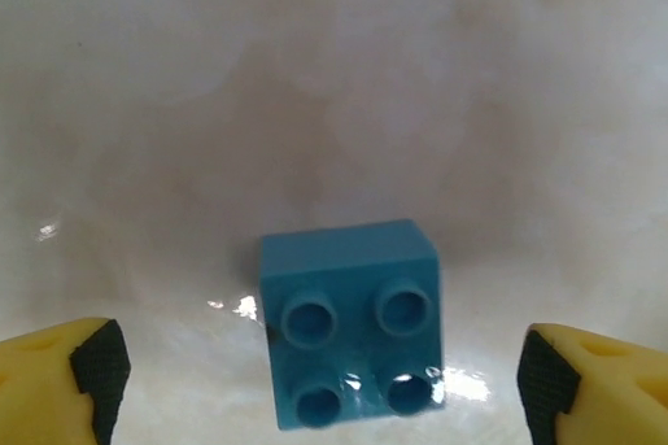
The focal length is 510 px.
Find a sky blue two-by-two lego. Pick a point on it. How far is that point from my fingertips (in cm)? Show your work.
Where the fingertips would meet: at (321, 346), depth ≈ 9.4 cm
Sky blue two-by-two lego: at (349, 324), depth ≈ 8.9 cm
Forward = object depth − fingertip depth = 8.9 − 9.4 = -0.5 cm
Right of the fingertips ≈ 0.5 cm
Down from the fingertips ≈ -0.6 cm
Straight-line distance = √(forward² + right² + down²) = √((-0.5)² + 0.5² + (-0.6)²) = 0.9 cm
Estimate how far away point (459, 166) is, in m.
0.11
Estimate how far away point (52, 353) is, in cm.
7.6
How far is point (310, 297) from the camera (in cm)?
8.4
